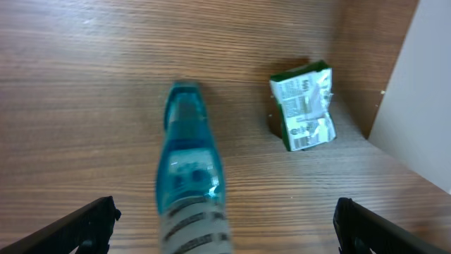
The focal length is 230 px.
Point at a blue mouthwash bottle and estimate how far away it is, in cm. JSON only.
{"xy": [194, 231], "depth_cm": 8.9}
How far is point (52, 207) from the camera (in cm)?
26.2
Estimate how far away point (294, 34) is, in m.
0.224
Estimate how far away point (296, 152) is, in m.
0.288
